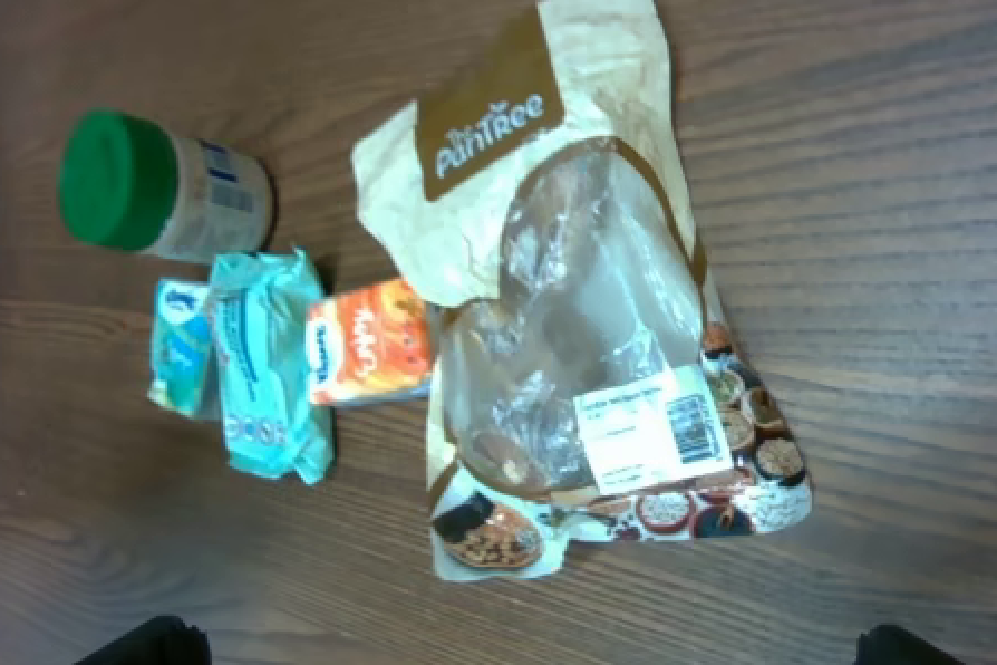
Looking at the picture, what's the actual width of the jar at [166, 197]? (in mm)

Roughly 60 mm

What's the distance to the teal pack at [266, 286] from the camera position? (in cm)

Roughly 36.1 cm

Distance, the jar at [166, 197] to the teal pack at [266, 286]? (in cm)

Roughly 6.2 cm

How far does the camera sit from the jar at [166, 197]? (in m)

Roughly 0.348 m

